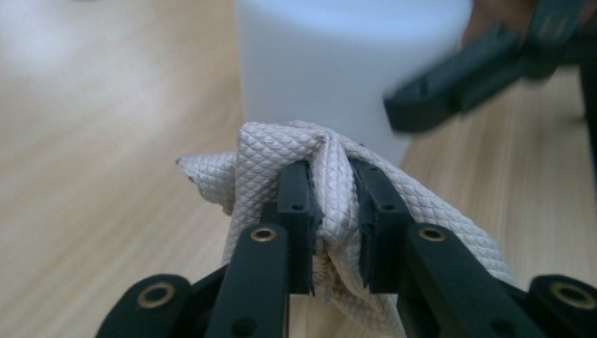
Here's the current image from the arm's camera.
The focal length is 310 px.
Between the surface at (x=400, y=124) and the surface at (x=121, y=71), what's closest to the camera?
Closer: the surface at (x=400, y=124)

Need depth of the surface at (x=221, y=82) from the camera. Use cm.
It's about 25.4 cm away.

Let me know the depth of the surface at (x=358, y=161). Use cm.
Estimated at 9.9 cm.

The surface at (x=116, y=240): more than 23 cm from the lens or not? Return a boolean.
false

